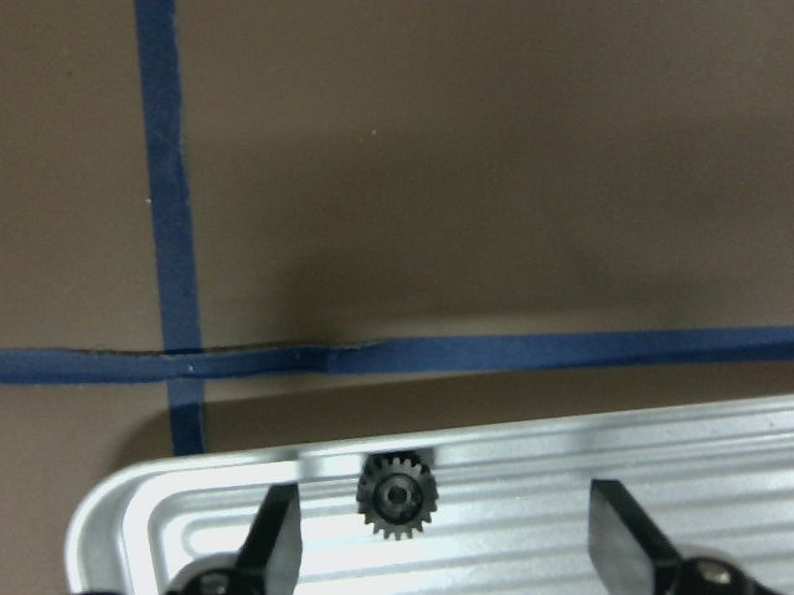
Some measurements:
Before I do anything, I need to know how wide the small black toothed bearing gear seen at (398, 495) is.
Roughly 2.3cm
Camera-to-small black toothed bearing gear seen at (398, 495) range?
Roughly 16.7cm
